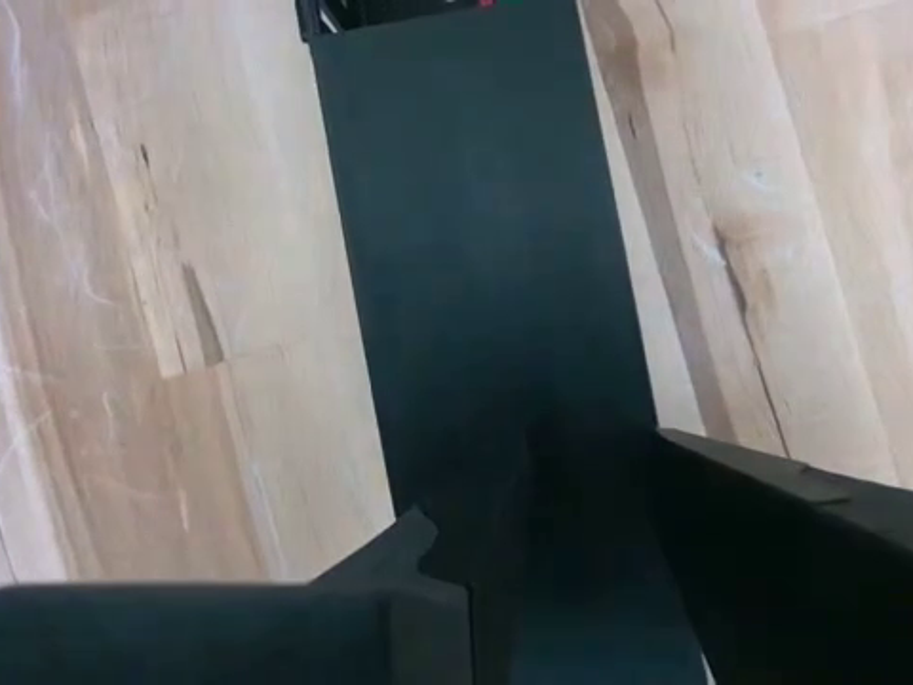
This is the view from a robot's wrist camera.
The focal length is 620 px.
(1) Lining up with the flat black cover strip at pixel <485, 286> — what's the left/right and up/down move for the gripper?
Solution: Left: 0.017 m, up: 0.028 m.
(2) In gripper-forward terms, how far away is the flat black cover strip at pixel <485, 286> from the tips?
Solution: 0.009 m.
